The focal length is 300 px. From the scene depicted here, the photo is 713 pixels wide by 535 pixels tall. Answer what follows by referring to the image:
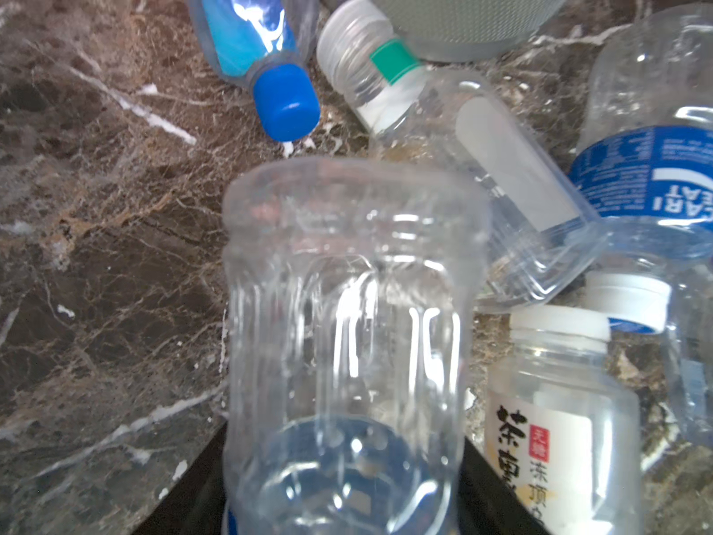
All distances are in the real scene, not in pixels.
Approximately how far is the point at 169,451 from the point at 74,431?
4.7cm

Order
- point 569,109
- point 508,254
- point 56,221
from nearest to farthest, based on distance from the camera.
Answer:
point 508,254 < point 56,221 < point 569,109

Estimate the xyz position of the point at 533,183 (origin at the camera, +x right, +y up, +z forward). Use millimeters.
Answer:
(76, 34, 134)

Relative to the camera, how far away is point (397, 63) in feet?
0.473

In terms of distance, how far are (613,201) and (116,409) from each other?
0.869 ft

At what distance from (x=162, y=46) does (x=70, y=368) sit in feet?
0.594

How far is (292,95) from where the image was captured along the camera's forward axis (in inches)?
5.36

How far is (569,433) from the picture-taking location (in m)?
0.127

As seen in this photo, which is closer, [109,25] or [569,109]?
[109,25]

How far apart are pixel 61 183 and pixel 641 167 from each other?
0.983ft

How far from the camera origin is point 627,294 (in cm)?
15.4

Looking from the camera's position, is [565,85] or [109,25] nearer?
[109,25]

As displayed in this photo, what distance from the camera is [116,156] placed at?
162mm

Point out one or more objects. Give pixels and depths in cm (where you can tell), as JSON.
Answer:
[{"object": "clear bottle", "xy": [347, 286]}, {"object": "tabletop", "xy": [55, 232], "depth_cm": 15.1}]

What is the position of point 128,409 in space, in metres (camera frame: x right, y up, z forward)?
(-0.116, -0.067, 0.146)

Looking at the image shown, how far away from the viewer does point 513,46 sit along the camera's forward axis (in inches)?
8.27

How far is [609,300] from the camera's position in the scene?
157 millimetres

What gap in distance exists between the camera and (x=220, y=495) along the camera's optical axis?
77 millimetres
